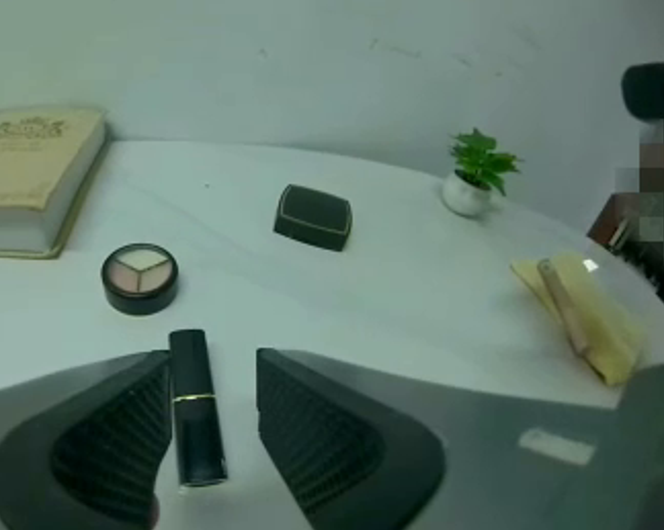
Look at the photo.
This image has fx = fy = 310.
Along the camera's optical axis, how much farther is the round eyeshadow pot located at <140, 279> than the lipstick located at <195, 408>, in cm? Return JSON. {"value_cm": 3.8}
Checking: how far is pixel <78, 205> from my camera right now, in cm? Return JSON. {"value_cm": 20.5}
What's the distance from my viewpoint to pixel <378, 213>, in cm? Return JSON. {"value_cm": 35.5}
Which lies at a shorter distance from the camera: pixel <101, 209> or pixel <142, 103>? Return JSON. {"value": "pixel <101, 209>"}
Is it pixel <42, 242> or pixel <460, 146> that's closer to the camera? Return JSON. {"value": "pixel <42, 242>"}
